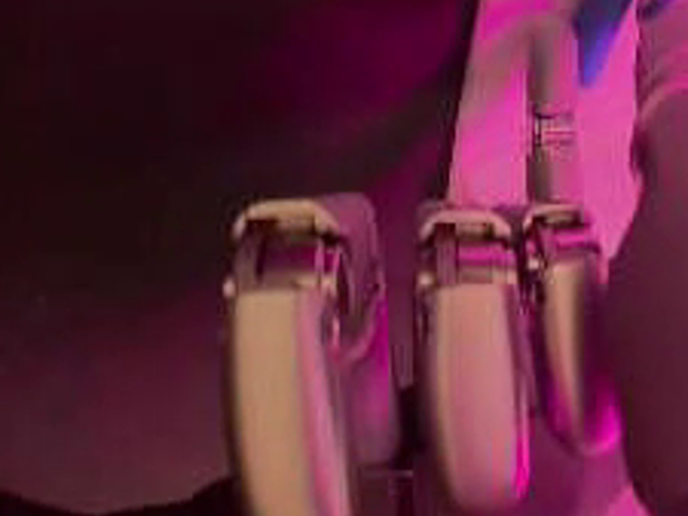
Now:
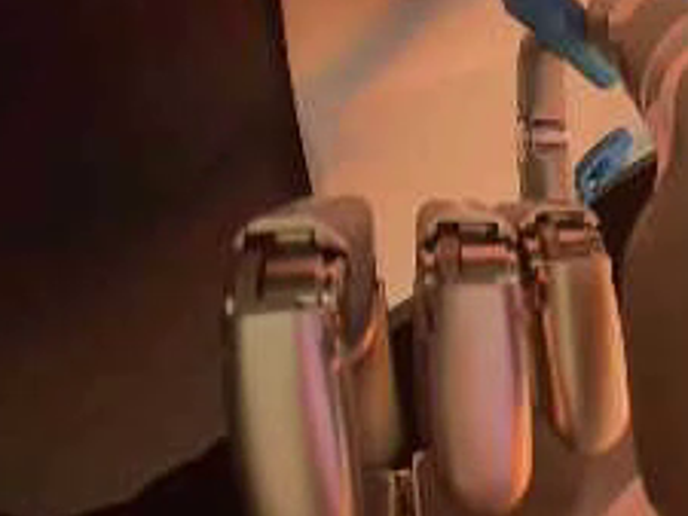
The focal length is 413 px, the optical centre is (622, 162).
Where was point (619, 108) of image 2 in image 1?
out of view
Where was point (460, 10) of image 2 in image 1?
[606, 73]
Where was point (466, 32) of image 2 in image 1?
[606, 91]
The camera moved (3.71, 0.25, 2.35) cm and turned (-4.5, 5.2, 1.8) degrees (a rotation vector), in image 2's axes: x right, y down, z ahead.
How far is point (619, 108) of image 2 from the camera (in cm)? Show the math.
In image 1: out of view, so can't triangulate
Depth ≈ 33.5 cm
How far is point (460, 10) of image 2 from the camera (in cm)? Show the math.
In image 1: (606, 73)
Lens distortion: too large to triangulate
Depth ≈ 14.1 cm
